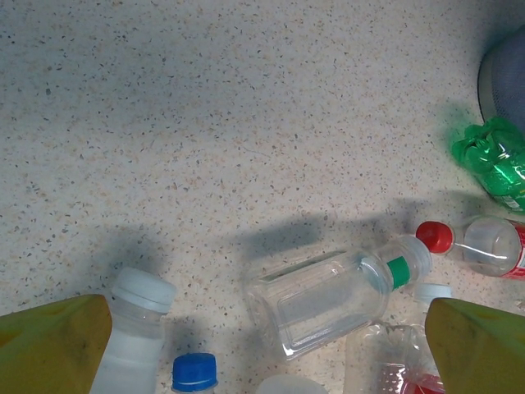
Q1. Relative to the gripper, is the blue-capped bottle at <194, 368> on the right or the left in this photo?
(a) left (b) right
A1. (a) left

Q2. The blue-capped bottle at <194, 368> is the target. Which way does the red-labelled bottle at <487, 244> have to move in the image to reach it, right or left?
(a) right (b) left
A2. (b) left

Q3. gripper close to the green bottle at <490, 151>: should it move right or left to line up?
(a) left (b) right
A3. (b) right

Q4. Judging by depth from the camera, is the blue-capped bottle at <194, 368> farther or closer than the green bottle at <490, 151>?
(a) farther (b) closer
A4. (b) closer

